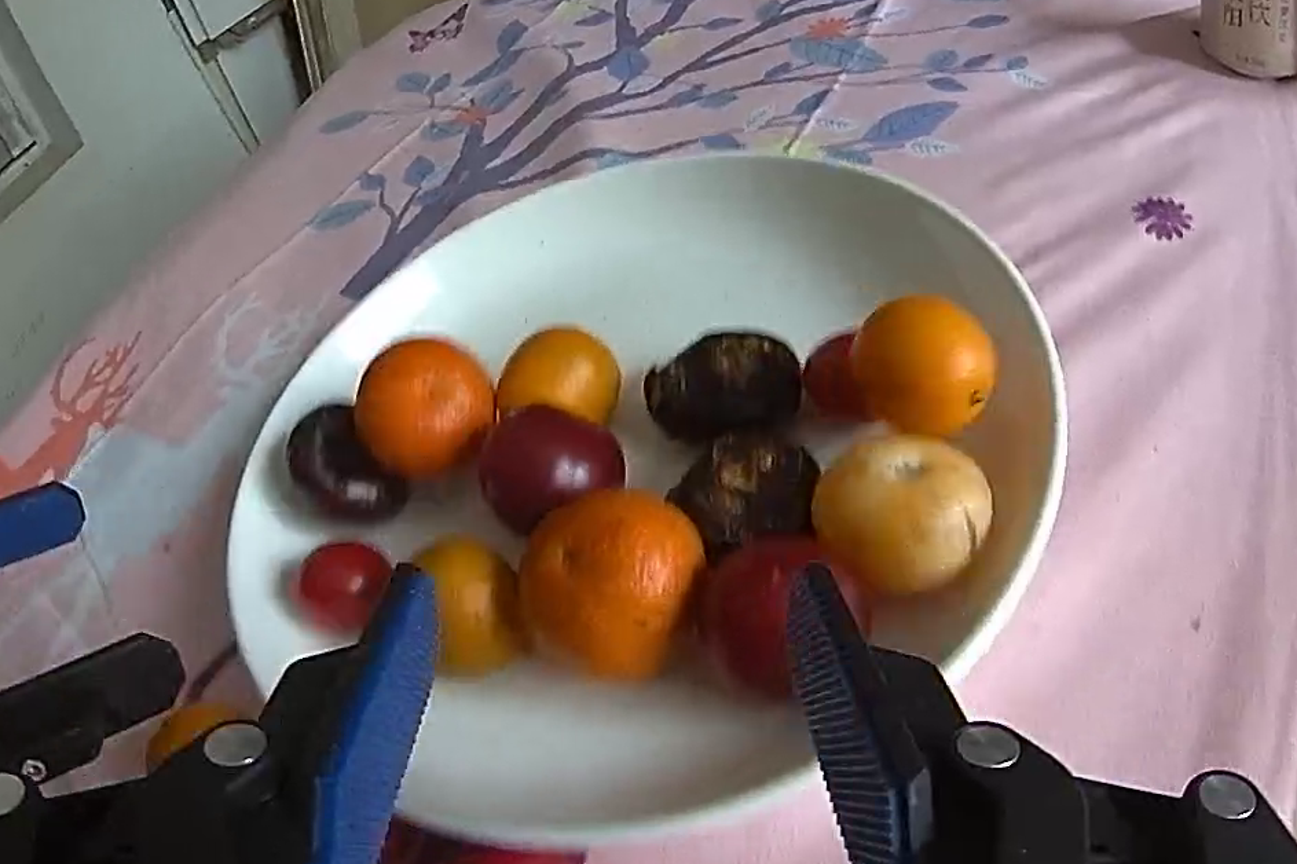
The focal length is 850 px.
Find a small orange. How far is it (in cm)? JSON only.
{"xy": [422, 409], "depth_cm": 24.7}
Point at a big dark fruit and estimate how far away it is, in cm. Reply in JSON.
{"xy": [323, 453], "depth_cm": 25.4}
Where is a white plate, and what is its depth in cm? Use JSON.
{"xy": [660, 255], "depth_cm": 32.3}
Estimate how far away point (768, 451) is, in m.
0.222
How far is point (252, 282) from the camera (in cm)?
43.3
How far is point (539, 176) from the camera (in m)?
0.424
